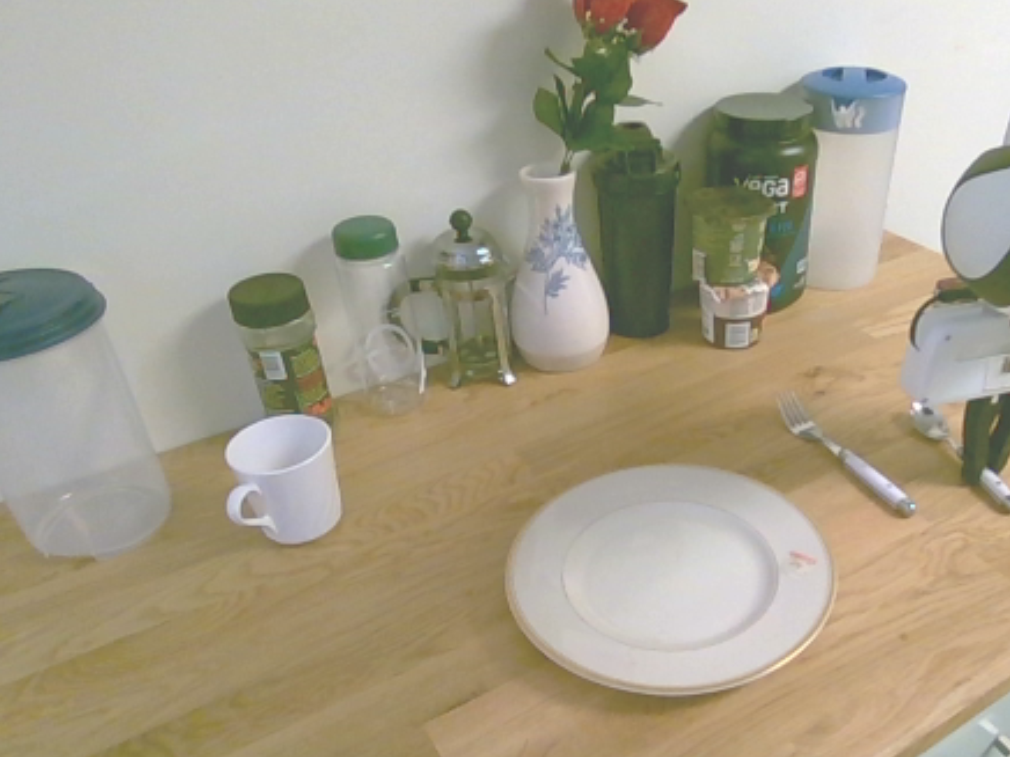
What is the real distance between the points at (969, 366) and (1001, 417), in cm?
9.3
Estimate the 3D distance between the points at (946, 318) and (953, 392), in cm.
6.6
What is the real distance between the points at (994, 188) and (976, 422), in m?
0.27
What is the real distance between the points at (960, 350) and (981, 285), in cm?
14.6
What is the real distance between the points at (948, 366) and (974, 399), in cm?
6.2
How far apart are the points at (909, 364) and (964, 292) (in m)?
0.07
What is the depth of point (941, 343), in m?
0.71
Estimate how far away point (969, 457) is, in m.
0.82
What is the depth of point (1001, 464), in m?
0.82
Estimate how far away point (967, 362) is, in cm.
73.2
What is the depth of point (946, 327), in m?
0.71
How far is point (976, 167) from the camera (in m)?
0.58
